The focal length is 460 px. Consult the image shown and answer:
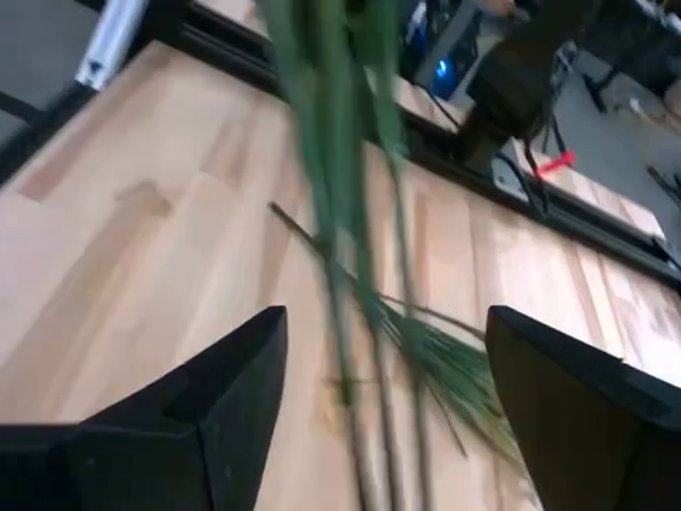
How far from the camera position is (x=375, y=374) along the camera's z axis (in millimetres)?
331

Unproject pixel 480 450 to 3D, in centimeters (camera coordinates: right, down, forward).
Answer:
(10.2, 14.2, 32.9)

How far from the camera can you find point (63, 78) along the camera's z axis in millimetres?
385

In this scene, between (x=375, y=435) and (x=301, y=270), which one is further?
(x=301, y=270)

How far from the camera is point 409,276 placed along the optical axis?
40.4cm

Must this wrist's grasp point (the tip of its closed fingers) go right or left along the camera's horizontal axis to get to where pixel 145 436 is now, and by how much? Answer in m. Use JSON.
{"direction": "left", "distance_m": 0.034}

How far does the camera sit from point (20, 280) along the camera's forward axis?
0.877 ft

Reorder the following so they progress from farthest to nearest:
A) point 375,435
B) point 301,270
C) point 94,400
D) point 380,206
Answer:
point 380,206 > point 301,270 > point 375,435 > point 94,400

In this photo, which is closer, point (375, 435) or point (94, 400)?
point (94, 400)

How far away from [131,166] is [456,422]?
31.1 centimetres

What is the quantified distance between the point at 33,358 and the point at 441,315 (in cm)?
29.4

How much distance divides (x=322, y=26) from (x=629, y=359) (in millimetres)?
517

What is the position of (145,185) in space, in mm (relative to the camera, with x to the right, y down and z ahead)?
(-147, -53, 348)

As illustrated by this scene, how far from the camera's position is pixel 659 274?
61.3 cm

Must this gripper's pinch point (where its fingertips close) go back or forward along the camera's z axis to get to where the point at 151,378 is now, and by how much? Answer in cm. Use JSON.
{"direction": "forward", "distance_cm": 15.6}

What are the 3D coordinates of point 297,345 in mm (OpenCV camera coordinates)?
(-30, 62, 318)

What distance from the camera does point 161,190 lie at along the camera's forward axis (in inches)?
13.79

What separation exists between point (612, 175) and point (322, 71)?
11.540 feet

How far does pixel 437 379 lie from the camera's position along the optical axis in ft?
1.151

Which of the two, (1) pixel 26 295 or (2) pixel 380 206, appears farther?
(2) pixel 380 206

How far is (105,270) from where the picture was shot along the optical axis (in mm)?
293

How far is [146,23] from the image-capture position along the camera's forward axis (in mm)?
444

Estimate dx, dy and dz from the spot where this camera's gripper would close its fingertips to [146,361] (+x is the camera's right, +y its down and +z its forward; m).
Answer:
(-0.126, 0.044, 0.161)

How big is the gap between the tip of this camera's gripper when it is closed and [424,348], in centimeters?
26.8

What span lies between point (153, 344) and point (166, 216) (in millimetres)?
103

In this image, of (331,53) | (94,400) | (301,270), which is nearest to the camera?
(331,53)

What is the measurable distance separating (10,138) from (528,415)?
1.231 feet
